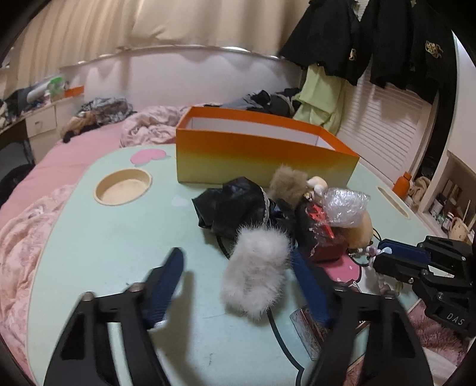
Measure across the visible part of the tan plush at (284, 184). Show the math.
Actual size ≈ 3.3 cm
Edges: (271, 179), (305, 192)
Size in the image = √((305 − 271)² + (192 − 179)²) = 36 px
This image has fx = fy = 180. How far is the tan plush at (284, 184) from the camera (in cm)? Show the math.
Depth = focal length × actual size ÷ size in the image = 180 × 3.3 ÷ 36 = 16.5 cm
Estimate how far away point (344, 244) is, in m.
0.134
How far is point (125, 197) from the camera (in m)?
0.180
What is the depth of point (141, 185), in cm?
20.3
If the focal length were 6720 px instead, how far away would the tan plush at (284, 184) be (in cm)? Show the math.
Depth = focal length × actual size ÷ size in the image = 6720 × 3.3 ÷ 36 = 616.0 cm
